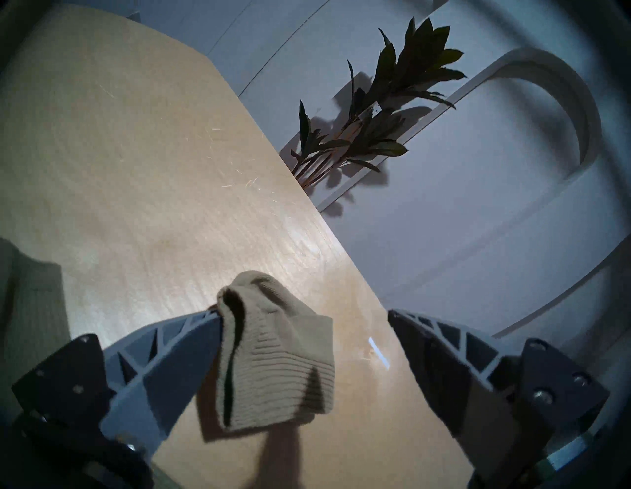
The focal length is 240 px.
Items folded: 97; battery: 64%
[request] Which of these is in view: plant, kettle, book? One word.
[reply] Plant
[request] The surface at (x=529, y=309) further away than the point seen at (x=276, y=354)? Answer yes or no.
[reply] Yes
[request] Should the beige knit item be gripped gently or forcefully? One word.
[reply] Gently
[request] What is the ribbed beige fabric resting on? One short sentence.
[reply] It is resting on the light wooden table.
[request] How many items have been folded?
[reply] 97 items
